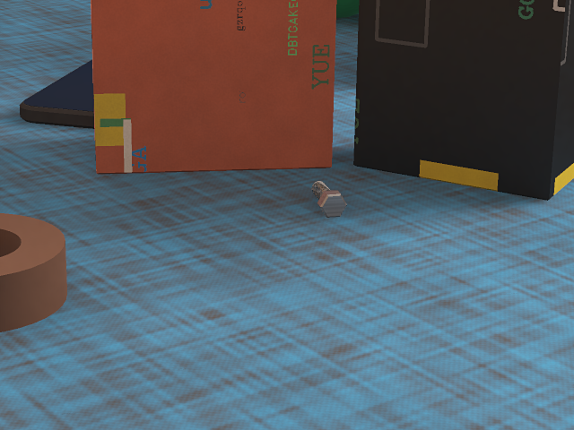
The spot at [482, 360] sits 43.5 cm from the camera.
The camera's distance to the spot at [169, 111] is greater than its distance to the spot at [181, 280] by 10.1 cm.
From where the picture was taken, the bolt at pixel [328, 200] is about 54.9 cm away.
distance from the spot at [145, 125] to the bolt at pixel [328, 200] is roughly 9.1 cm
